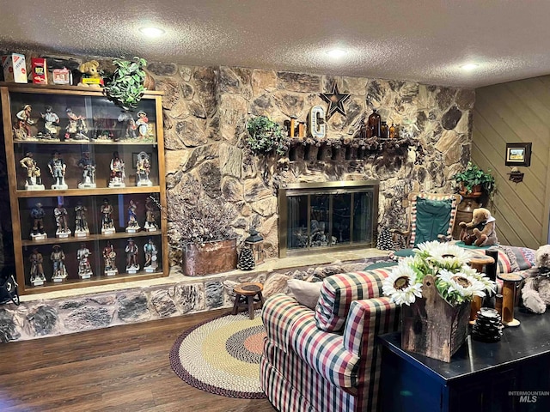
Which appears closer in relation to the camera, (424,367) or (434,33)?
(424,367)

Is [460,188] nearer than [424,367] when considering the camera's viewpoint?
No

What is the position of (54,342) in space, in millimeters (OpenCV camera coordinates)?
(-1814, 1128, 3301)

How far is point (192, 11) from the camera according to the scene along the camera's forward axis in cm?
249

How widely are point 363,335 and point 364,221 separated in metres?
3.40

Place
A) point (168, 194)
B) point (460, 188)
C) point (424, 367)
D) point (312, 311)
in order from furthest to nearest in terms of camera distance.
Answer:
point (460, 188) → point (168, 194) → point (312, 311) → point (424, 367)

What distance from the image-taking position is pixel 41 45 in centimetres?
331

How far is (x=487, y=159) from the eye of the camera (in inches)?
210

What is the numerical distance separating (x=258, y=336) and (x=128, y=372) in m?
1.04

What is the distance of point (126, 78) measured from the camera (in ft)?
11.6

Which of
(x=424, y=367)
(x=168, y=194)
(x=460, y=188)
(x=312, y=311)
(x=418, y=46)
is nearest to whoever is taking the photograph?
(x=424, y=367)

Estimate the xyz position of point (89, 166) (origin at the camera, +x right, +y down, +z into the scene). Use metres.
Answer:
(-1.75, -0.38, 3.79)

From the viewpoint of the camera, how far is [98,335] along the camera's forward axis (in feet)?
11.3

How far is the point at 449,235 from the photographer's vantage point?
182 inches

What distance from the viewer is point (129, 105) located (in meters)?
3.65

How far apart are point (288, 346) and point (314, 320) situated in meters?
0.23

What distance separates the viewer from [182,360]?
2.97m

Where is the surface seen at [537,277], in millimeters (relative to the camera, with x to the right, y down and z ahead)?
(1367, 374, 2088)

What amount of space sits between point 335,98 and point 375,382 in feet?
11.4

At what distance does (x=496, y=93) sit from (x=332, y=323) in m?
4.53

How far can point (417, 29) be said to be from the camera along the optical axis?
2859 mm

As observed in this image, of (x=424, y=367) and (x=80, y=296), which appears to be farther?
(x=80, y=296)

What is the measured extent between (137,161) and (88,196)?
0.56 meters
